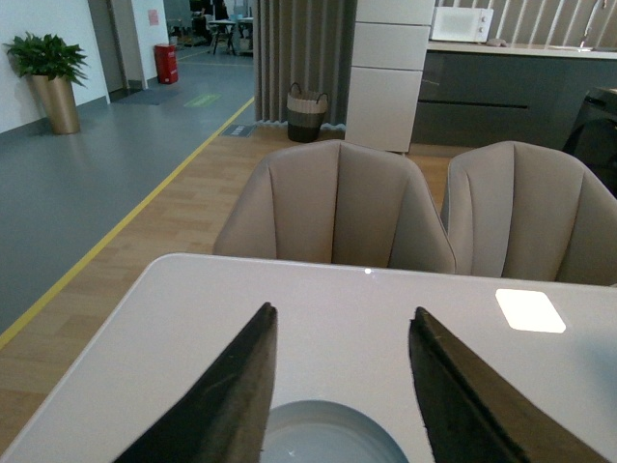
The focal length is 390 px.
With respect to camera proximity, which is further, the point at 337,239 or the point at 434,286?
the point at 337,239

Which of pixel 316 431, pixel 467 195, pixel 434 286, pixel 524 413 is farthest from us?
pixel 467 195

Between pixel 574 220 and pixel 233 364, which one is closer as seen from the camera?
pixel 233 364

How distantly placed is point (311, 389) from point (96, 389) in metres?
0.276

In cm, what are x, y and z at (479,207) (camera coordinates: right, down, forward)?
(37.3, -5.3, 84.0)

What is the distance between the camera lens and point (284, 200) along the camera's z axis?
0.815 meters

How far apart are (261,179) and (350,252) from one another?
0.252 m

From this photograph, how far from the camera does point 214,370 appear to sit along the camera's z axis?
71 millimetres

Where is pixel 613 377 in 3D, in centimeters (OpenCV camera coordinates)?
(42.9, 20.5, 53.6)

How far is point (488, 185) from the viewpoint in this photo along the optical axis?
843mm

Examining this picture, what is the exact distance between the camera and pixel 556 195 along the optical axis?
84.7 centimetres

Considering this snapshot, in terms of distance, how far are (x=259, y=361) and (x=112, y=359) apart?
543mm

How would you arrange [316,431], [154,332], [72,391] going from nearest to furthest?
[316,431] → [72,391] → [154,332]

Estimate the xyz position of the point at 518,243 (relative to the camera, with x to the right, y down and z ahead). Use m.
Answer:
(0.477, 0.026, 0.869)

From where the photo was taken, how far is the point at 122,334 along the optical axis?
0.570 meters

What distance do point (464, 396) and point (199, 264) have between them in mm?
714

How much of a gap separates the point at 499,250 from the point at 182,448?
93.3 cm

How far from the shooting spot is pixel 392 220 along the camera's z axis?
31.99 inches

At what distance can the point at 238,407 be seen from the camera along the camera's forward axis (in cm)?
7.0

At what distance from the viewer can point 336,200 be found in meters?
0.825

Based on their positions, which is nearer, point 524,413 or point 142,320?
point 524,413

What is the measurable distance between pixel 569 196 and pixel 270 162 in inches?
25.99

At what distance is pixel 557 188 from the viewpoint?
847 millimetres
